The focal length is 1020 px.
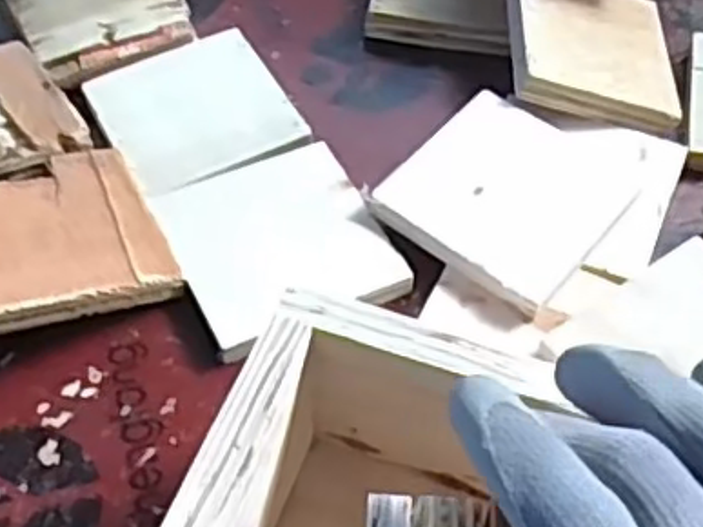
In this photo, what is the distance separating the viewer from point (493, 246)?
1.455ft

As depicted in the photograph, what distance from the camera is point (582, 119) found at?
50.0 centimetres

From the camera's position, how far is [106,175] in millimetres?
464

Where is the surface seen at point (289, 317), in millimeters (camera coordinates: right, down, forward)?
(-20, 17, 331)

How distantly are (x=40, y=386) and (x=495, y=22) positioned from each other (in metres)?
0.30

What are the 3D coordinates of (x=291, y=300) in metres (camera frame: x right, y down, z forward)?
(-0.020, 0.012, 0.337)

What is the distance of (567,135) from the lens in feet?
1.58

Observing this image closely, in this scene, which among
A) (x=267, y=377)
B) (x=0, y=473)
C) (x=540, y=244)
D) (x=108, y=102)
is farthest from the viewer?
(x=108, y=102)

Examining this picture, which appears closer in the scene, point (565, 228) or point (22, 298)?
point (22, 298)

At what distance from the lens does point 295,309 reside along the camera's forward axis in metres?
0.33

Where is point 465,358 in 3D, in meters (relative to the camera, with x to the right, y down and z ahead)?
(0.036, 0.030, 0.324)

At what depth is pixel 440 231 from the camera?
1.458 ft

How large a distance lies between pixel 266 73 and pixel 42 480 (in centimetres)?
23.1

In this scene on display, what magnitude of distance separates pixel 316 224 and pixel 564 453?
23.3 centimetres

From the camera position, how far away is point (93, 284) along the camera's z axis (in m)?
0.42

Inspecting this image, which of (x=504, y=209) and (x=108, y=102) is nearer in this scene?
(x=504, y=209)

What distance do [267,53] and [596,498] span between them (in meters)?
0.37

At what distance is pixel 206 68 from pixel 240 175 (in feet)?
0.25

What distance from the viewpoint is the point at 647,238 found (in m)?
0.46

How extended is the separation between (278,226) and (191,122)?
0.268 feet

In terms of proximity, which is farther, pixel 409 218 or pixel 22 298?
pixel 409 218

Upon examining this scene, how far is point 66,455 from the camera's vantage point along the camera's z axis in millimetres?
402

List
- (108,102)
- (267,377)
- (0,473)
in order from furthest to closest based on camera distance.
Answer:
1. (108,102)
2. (0,473)
3. (267,377)
